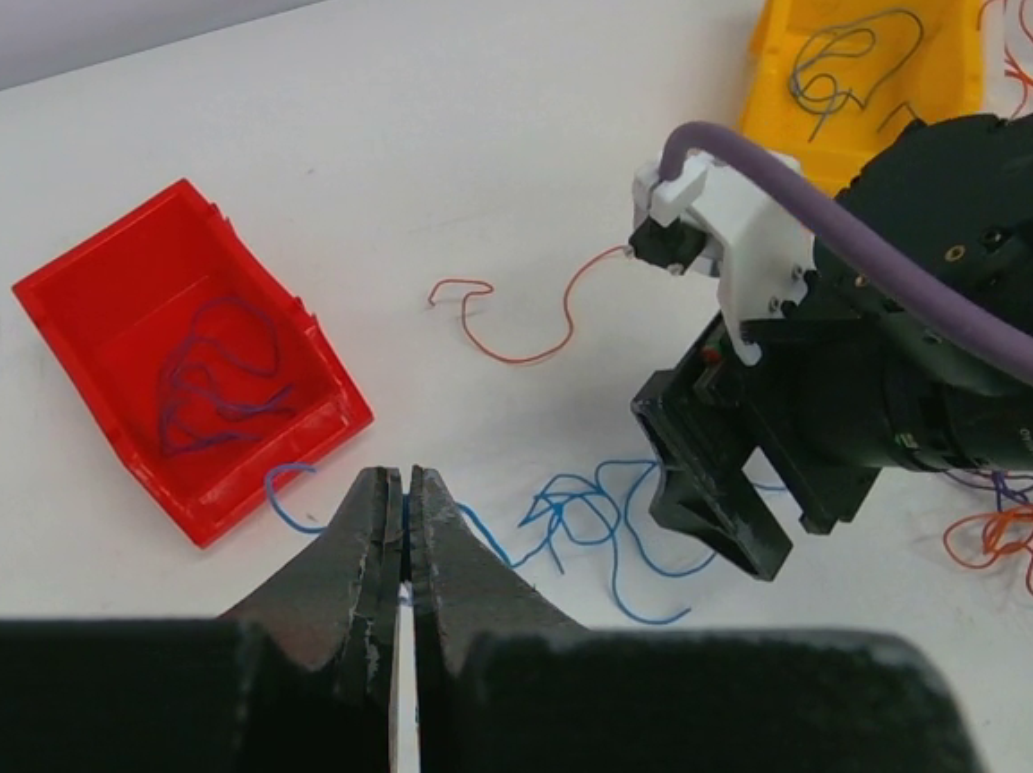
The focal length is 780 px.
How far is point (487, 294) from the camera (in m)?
0.501
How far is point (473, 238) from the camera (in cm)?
52.2
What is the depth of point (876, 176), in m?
0.211
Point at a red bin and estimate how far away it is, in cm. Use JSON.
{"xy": [104, 249], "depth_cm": 45.2}
